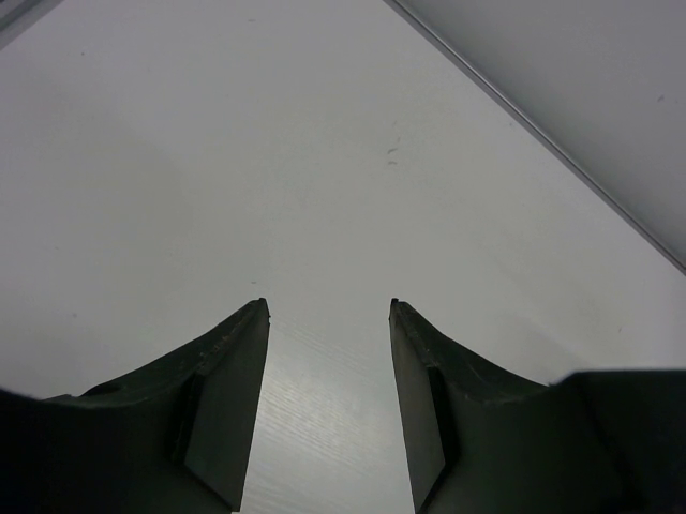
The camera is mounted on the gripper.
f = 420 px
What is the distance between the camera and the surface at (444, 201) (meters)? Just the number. 0.536
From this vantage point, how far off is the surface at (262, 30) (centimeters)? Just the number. 47.6
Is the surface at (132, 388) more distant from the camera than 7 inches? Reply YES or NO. NO
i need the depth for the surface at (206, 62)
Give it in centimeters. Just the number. 43.3
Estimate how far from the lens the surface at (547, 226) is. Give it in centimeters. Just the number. 61.6
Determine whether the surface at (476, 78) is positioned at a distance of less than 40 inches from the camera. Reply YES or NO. YES
